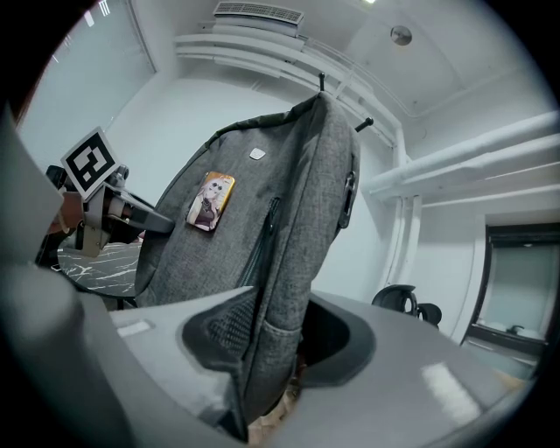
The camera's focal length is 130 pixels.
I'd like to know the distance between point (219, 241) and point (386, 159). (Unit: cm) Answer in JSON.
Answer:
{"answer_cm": 235.6}
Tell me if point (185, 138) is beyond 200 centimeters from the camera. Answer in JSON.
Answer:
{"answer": false}
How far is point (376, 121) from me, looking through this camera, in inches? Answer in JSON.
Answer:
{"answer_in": 43.7}
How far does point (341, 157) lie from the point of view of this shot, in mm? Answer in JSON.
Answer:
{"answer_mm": 103}
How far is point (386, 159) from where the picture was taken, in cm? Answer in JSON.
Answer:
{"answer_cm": 154.4}
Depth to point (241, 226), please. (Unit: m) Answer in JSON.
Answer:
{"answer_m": 0.141}
